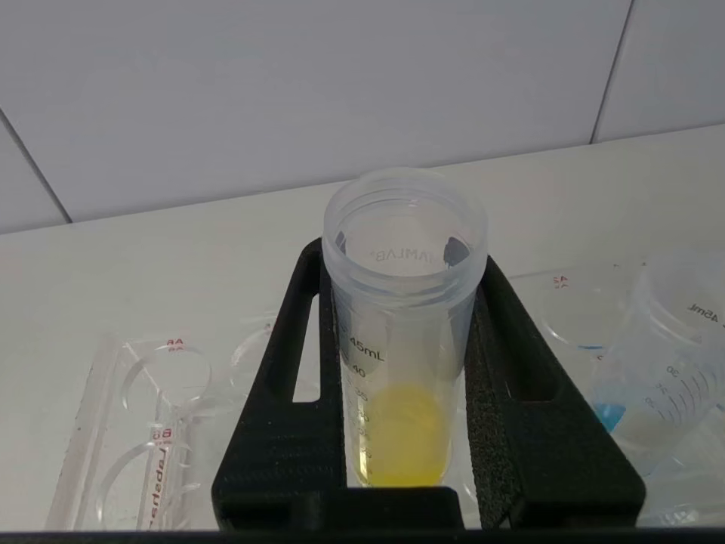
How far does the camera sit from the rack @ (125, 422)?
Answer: 9.5 inches.
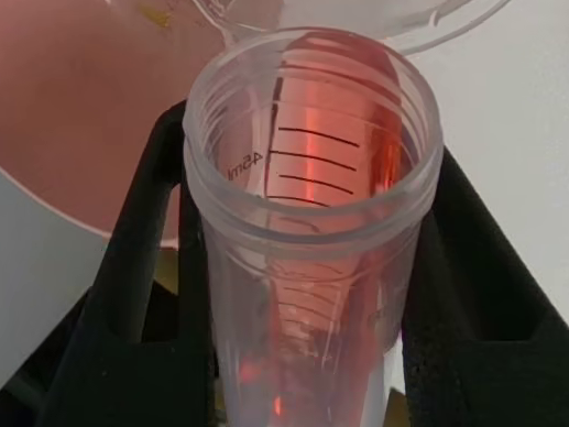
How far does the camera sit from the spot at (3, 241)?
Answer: 22.2 inches.
